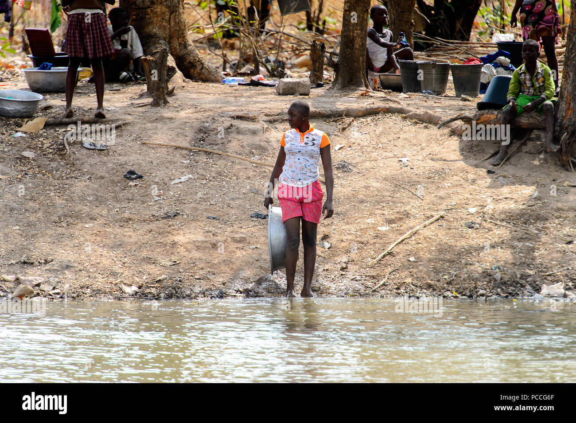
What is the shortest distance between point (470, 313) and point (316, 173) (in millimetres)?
1651

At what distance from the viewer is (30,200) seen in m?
11.9

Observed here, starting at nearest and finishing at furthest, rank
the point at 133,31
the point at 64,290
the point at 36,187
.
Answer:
the point at 64,290, the point at 36,187, the point at 133,31

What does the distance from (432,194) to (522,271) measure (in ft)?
8.21

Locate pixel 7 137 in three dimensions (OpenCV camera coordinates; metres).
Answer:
(-3.25, -0.86, 13.80)

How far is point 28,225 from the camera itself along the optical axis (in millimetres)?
11109

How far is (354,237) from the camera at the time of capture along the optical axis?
37.0 feet

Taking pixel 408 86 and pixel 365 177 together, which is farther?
pixel 408 86

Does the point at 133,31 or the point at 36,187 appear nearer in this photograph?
the point at 36,187

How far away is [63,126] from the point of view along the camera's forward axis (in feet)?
47.1

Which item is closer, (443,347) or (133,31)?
(443,347)

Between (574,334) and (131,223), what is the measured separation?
17.4 ft

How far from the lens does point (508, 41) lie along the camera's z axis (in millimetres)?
18359

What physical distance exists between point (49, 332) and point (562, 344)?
10.2ft

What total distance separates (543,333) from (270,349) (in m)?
1.79

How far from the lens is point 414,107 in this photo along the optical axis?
16.3 meters

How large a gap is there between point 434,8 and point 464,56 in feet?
15.9

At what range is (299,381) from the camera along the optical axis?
5.77 m

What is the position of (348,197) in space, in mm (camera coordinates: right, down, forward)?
(634, -150, 12562)

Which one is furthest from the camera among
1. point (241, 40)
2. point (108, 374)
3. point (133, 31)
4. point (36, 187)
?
point (241, 40)

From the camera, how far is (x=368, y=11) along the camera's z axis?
17.8 meters

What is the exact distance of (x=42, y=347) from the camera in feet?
22.3

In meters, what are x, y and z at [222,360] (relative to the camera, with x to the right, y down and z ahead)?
(-0.35, 0.80, 6.38)
